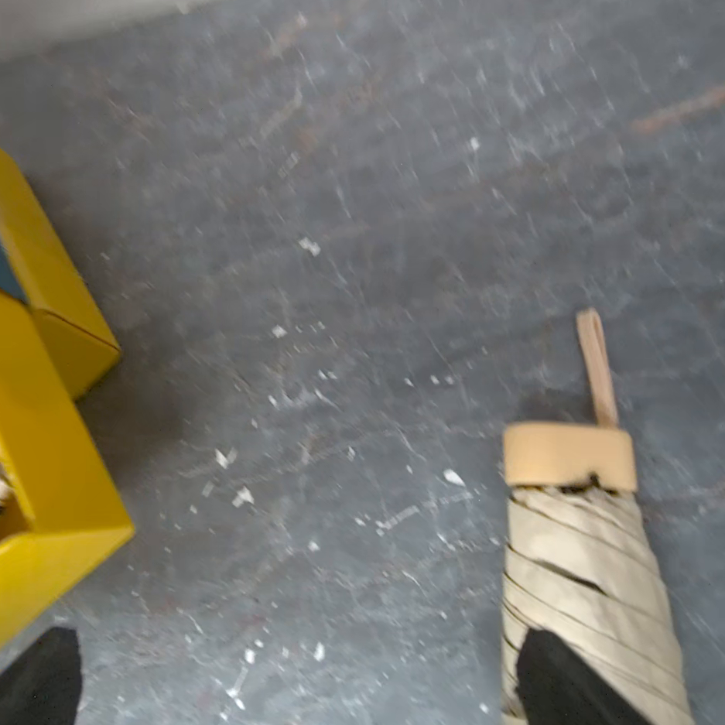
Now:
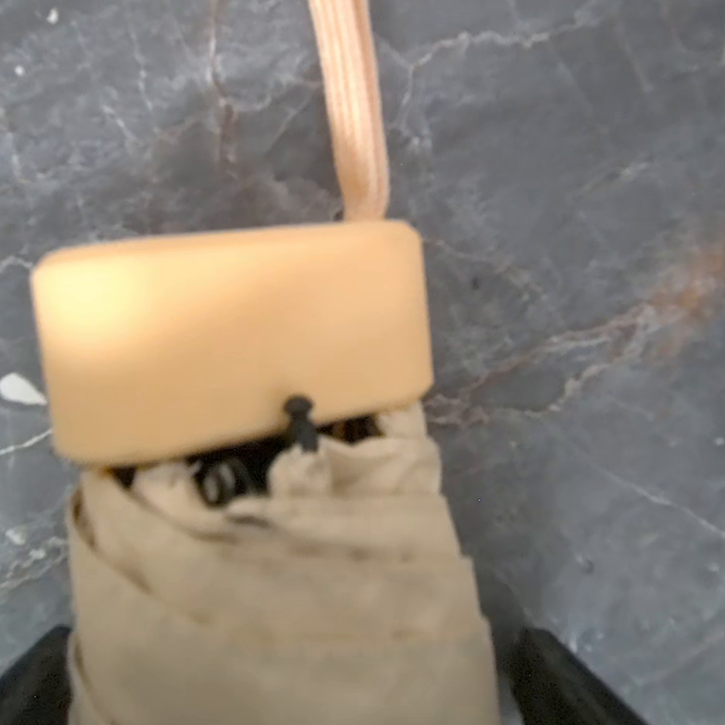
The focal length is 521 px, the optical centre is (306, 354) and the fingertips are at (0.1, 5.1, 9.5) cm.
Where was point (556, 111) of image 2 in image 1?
[686, 402]
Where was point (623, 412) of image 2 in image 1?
out of view
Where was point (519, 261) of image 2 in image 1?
[673, 455]
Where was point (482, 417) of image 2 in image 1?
[660, 517]
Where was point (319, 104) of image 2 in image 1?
[586, 388]
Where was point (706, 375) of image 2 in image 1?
out of view
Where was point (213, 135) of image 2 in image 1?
[542, 395]
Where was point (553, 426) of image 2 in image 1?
[694, 527]
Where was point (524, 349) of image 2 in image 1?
[678, 491]
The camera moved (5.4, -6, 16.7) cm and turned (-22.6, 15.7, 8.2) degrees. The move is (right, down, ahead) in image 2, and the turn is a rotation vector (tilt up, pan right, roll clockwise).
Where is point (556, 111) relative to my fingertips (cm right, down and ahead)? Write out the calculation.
In image 1: (686, 402)
Lens distortion: small
Corrected for the turn = (686, 402) rotated by (22.6, -15.7, -8.2) degrees = (502, 157)
Shift in x = 502 - 556 = -54 px
Pixels from centre = 502 - 306 = 196 px
Depth = (focal length · move right - pixels from centre · move ahead) / shift = (521 · 5.4 - 196 · 16.7) / (-54) = (2813.4 - 3273.2) / (-54) = -459.8 / (-54) = 8.5 cm
Right of the camera ≈ 4.1 cm
Down from the camera ≈ -3.7 cm
From the fingertips = (right, down, depth) - fingertips = (4.1, -3.7, 8.5) - (0.1, 5.1, 9.5) = (4.0, -8.8, -1.0) cm
Between the fingers? no
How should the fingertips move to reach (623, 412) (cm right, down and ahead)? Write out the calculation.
In image 1: out of view, so can't triangulate
Depth by eye ≈ 9.3 cm
Right of the camera = (x - centre x) · depth / focal length = (623 - 306) · 9.3 / 521 = 5.7 cm
Down from the camera = (y - centre y) · depth / focal length = (412 - 354) · 9.3 / 521 = 1.0 cm
From the fingertips = (right, down, depth) - fingertips = (5.7, 1.0, 9.3) - (0.1, 5.1, 9.5) = (5.6, -4.1, -0.2) cm
Between the fingers? no
